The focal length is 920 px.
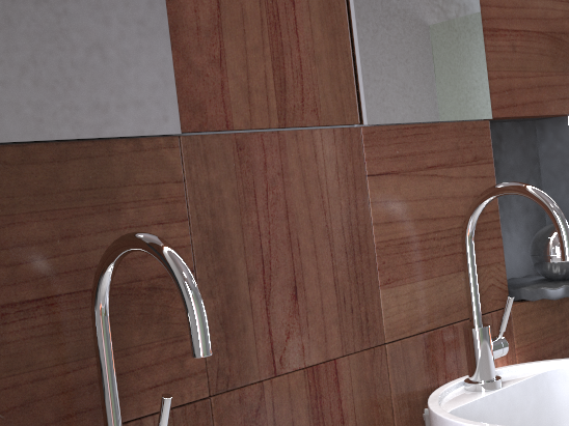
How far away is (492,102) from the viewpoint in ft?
5.05

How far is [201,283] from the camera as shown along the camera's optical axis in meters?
1.12

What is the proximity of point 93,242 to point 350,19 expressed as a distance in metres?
0.52

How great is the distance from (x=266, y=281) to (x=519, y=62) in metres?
0.70

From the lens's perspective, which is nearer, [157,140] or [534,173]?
[157,140]

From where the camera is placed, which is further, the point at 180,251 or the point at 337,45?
the point at 337,45

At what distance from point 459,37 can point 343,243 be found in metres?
0.43

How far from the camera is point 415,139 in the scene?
1.40 m

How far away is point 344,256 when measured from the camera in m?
1.28

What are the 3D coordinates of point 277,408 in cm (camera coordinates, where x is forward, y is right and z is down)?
(119, -1, 25)

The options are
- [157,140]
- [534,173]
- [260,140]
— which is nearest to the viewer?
[157,140]

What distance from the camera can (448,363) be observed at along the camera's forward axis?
4.65 ft

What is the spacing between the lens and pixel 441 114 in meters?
1.44

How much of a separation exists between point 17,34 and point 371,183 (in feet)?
1.81

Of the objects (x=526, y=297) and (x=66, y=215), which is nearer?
(x=66, y=215)

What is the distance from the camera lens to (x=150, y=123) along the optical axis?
42.5 inches

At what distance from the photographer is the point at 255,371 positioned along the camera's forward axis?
1.17 meters

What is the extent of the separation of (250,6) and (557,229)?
517 millimetres

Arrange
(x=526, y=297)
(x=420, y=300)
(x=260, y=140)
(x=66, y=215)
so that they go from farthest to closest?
(x=526, y=297) > (x=420, y=300) > (x=260, y=140) > (x=66, y=215)

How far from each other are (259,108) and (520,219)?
0.77 metres

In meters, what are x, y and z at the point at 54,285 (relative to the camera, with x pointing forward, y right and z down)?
(0.99, -0.24, 0.08)

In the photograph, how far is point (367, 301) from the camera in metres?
1.31

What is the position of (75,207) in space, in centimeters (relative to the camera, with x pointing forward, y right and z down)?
(102, -23, -1)
